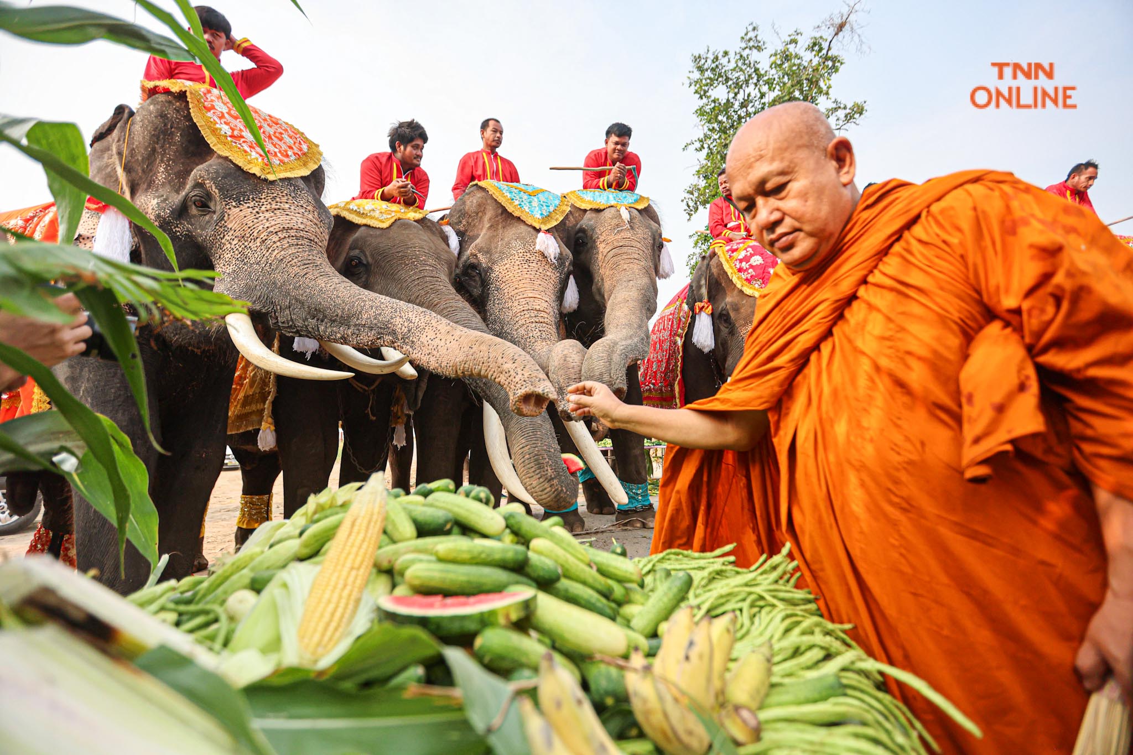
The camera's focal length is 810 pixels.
Input: Checking: how far is the banana at [722, 650] from my camera right now in inches?
Output: 36.9
Input: Checking: how far is the watermelon slice at [457, 612] from my camera right now in inches?
Output: 33.2
Input: Checking: how far is the cucumber at [460, 578] from my camera right now in inches?
Output: 35.2
Input: Checking: how far is the surface at [857, 212] from my camera right now in inches?
Output: 52.6
Input: Checking: how far is the surface at [1115, 286] from my camera right now in inches?
Output: 39.3
Input: Checking: how far is the surface at [1092, 391] from my camera right now in inches?
Output: 40.3
Input: is the surface at [1080, 612] further away than 85 in from cam
Output: no
